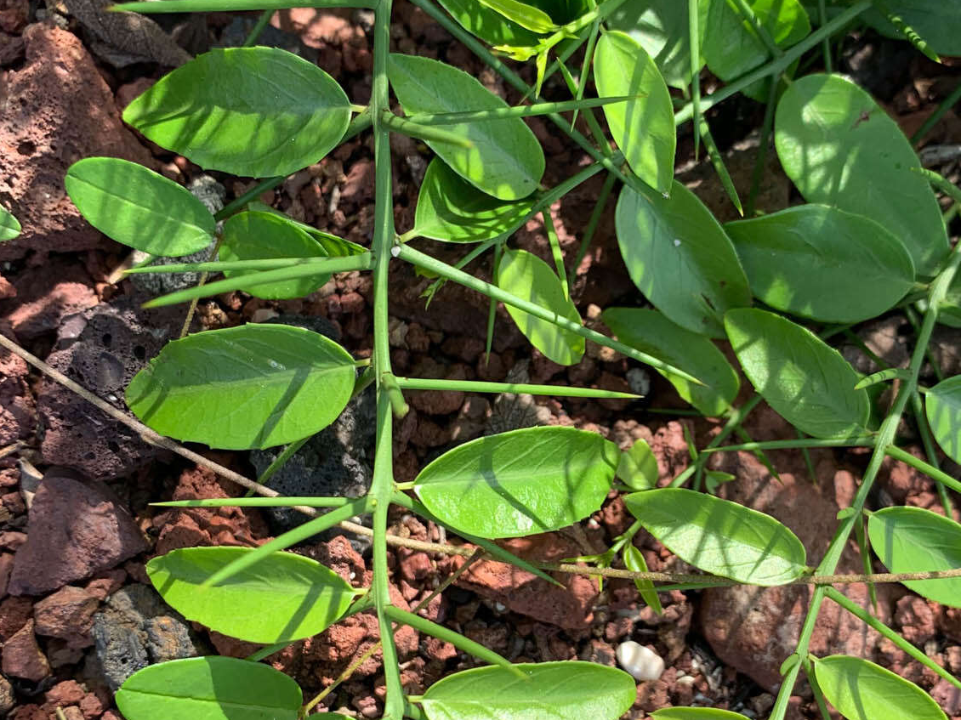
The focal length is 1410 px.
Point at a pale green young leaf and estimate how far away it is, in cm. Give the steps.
Pixel: (243, 386)
Edge pixels: (125, 396), (355, 377)
Size in pixels = sqrt((355 - 125)^2 + (396 - 377)^2) = 231 px
True size: about 4.1 cm
Depth = focal length * true size / size in pixels = 1410 * 4.1 / 231 = 25.0 cm
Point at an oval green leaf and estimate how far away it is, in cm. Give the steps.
Pixel: (245, 112)
Edge pixels: (125, 110), (349, 114)
Size in pixels = sqrt((349 - 125)^2 + (114 - 110)^2) = 224 px
True size: about 4.1 cm
Depth = focal length * true size / size in pixels = 1410 * 4.1 / 224 = 25.8 cm
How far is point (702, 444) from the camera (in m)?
0.335
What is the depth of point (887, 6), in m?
0.317
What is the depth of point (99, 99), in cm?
30.8
